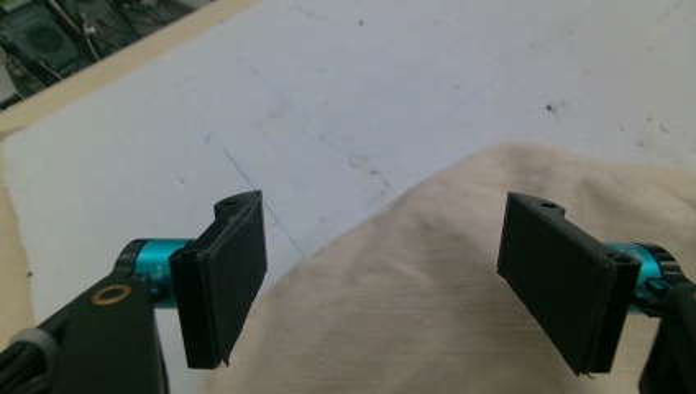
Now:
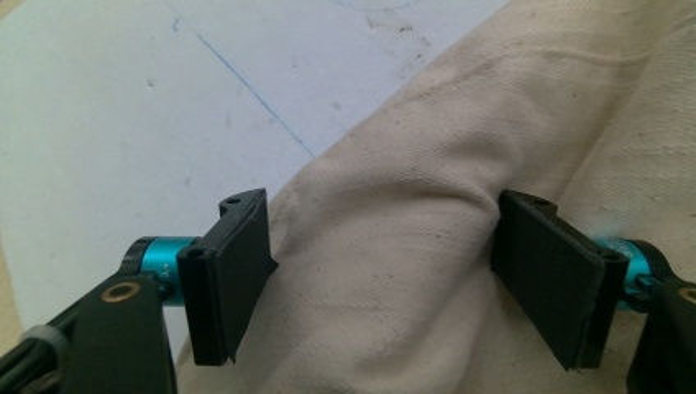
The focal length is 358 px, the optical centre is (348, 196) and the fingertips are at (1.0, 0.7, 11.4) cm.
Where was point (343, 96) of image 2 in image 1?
[328, 213]
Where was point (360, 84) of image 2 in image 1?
[340, 207]
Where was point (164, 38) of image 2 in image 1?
[197, 148]
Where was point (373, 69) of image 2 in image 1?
[350, 197]
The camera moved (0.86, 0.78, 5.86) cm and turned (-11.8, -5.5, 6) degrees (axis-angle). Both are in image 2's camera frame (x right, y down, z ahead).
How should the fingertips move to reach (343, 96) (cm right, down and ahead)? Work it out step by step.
Same point in image 1: (328, 213)
Lens distortion: small
Without the rotation = (328, 213) rotated by (11.8, 5.5, -6) degrees = (360, 139)
Shift in y = 139 - 96 = 43 px
Pixels from centre = 139 - 196 = -57 px
Depth = (focal length * move down - pixels from centre * move ahead) / shift = (358 * 0.78 - (-57) * 5.86) / 43 = (279.24 - (-334.02)) / 43 = 613.26 / 43 = 14.3 cm
Right of the camera = (x - centre x) * depth / focal length = (343 - 348) * 14.3 / 358 = -0.2 cm
Down from the camera = (y - centre y) * depth / focal length = (96 - 196) * 14.3 / 358 = -4.0 cm
Offset = (right, down, depth) - fingertips = (-0.2, -4.0, 14.3) - (1.0, 0.7, 11.4) = (-1.2, -4.7, 2.9) cm
Between the fingers? no
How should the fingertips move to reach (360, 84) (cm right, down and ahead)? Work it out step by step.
Same point in image 1: (340, 207)
Lens distortion: small
Without the rotation = (340, 207) rotated by (11.8, 5.5, -6) degrees = (372, 132)
Shift in y = 132 - 84 = 48 px
Pixels from centre = 132 - 196 = -64 px
Depth = (focal length * move down - pixels from centre * move ahead) / shift = (358 * 0.78 - (-64) * 5.86) / 48 = (279.24 - (-375.04)) / 48 = 654.28 / 48 = 13.6 cm
Right of the camera = (x - centre x) * depth / focal length = (360 - 348) * 13.6 / 358 = 0.5 cm
Down from the camera = (y - centre y) * depth / focal length = (84 - 196) * 13.6 / 358 = -4.3 cm
Offset = (right, down, depth) - fingertips = (0.5, -4.3, 13.6) - (1.0, 0.7, 11.4) = (-0.5, -5.0, 2.2) cm
Between the fingers? no
